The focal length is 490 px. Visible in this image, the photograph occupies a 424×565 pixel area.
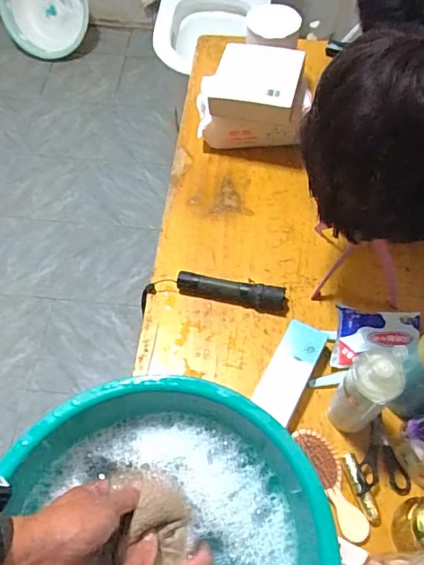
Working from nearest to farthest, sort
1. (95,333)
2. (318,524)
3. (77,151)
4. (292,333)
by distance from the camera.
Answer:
(318,524) < (292,333) < (95,333) < (77,151)

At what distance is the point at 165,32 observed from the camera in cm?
178.4

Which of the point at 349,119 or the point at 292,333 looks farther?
the point at 292,333

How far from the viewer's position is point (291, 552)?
0.50 metres

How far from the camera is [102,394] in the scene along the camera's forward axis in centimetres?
50.3

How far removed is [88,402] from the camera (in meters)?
0.50

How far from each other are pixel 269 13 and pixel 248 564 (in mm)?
811

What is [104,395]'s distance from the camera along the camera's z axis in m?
0.50

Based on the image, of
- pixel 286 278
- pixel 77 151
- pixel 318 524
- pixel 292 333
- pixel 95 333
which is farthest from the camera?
pixel 77 151

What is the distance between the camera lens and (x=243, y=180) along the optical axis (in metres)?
0.83

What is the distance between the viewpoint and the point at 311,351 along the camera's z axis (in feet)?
2.04

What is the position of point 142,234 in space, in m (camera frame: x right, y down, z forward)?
(-0.253, -0.176, 1.792)

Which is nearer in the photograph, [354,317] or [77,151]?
[354,317]

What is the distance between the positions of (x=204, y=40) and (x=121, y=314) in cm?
91.1

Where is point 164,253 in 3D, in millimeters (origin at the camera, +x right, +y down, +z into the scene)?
(-73, -45, 755)

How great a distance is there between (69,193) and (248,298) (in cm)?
144.5

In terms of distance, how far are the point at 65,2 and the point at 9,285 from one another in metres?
1.38

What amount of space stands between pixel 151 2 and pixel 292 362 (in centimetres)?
230.4

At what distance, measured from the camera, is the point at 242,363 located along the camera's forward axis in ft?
2.17

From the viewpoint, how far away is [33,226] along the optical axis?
184.7 cm

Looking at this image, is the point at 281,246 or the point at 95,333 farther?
the point at 95,333

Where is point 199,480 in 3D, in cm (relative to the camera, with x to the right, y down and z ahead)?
(-1.3, 21.4, 52.3)

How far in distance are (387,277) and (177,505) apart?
17.01 inches
